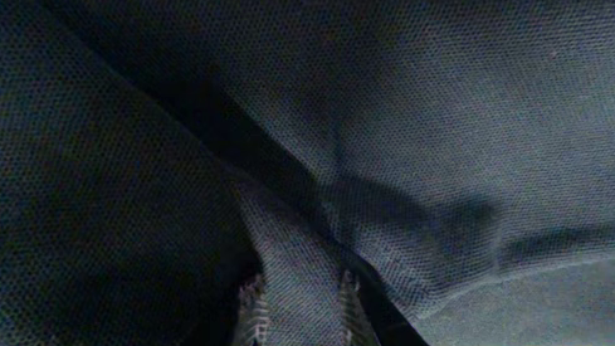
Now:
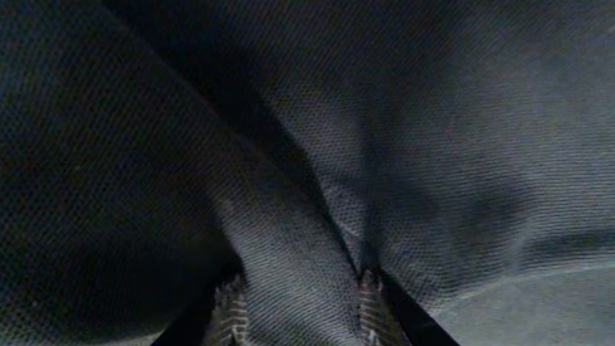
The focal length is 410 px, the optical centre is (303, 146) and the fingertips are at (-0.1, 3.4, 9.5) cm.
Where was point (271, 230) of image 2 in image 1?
[270, 249]
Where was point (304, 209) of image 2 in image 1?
[300, 227]
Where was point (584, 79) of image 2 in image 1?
[538, 97]
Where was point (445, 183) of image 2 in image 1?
[424, 194]
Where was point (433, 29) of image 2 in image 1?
[397, 63]
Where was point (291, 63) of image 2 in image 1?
[276, 98]
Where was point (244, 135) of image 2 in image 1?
[237, 166]
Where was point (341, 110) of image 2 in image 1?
[324, 135]
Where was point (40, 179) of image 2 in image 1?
[62, 218]
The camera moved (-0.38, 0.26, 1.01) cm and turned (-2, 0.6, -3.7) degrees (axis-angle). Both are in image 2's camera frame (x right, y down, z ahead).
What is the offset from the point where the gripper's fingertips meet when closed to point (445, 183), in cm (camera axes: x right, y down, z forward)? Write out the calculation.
Same point in image 1: (424, 194)
Lens distortion: small
Without the rotation = (424, 194) rotated by (2, -0.6, 3.7) degrees = (416, 187)
Disparity in x = 416 - 445 = -29 px
Pixels from centre = 416 - 303 = 113 px
Depth = (focal length × move right - pixels from centre × move ahead) / disparity = (410 × (-0.38) - 113 × 1.01) / (-29) = (-155.8 - 114.13) / (-29) = -269.93 / (-29) = 9.3 cm
Right of the camera = (x - centre x) × depth / focal length = (445 - 303) × 9.3 / 410 = 3.2 cm
Down from the camera = (y - centre y) × depth / focal length = (183 - 146) × 9.3 / 410 = 0.8 cm
Offset = (right, down, depth) - fingertips = (3.2, 0.8, 9.3) - (-0.1, 3.4, 9.5) = (3.3, -2.6, -0.2) cm
If I closed now, would that point be between the fingertips? no
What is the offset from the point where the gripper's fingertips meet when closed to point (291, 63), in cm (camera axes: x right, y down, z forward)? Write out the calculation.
Same point in image 1: (276, 98)
Lens distortion: small
Without the rotation = (276, 98) rotated by (2, -0.6, 3.7) degrees = (275, 82)
Disparity in y = 82 - 63 = 19 px
Pixels from centre = 82 - 146 = -64 px
Depth = (focal length × move down - pixels from centre × move ahead) / disparity = (410 × 0.26 - (-64) × 1.01) / 19 = (106.6 - (-64.64)) / 19 = 171.24 / 19 = 9.0 cm
Right of the camera = (x - centre x) × depth / focal length = (291 - 303) × 9.0 / 410 = -0.3 cm
Down from the camera = (y - centre y) × depth / focal length = (63 - 146) × 9.0 / 410 = -1.8 cm
Offset = (right, down, depth) - fingertips = (-0.3, -1.8, 9.0) - (-0.1, 3.4, 9.5) = (-0.2, -5.2, -0.5) cm
If I closed now, would that point be between the fingertips? no
